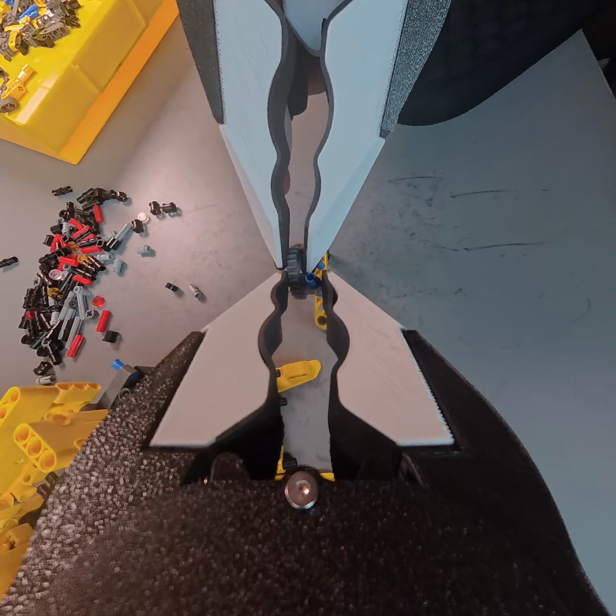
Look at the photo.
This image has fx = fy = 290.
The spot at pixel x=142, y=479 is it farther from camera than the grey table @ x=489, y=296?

nope

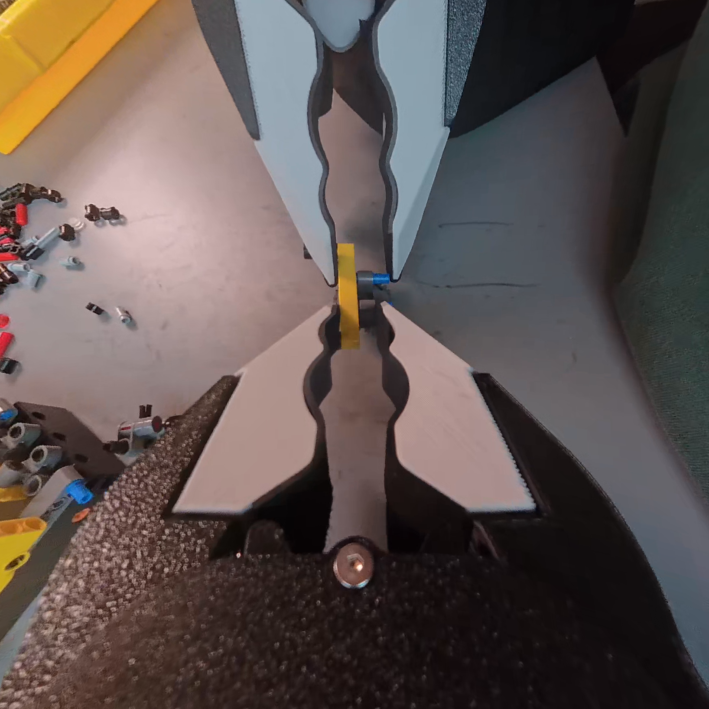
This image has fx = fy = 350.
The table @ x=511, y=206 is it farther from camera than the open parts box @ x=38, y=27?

nope

